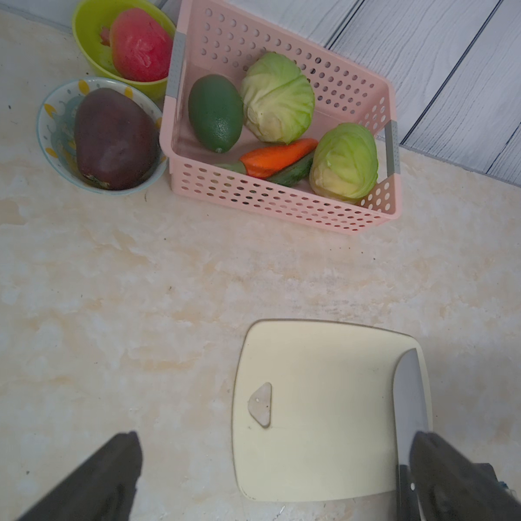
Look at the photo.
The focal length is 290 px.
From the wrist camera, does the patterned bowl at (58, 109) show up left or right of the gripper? Left.
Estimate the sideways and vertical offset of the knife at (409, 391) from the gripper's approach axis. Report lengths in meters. Right 0.210 meters, then down 0.248 meters.
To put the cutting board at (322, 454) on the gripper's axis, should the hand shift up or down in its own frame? Down.
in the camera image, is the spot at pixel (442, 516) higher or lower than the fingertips Lower.
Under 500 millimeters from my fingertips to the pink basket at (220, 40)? Yes.
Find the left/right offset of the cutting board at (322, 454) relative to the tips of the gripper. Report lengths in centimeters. Right 7.2 centimeters.
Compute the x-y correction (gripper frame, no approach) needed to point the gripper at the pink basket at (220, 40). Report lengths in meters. Left 0.053 meters, then up 0.163 meters.
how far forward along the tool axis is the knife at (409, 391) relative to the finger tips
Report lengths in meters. 0.235 meters.
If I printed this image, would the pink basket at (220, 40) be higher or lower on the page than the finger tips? Higher.
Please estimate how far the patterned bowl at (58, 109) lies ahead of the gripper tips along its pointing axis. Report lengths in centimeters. 26.0 centimeters.
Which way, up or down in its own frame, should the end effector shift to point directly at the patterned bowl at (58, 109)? Up.
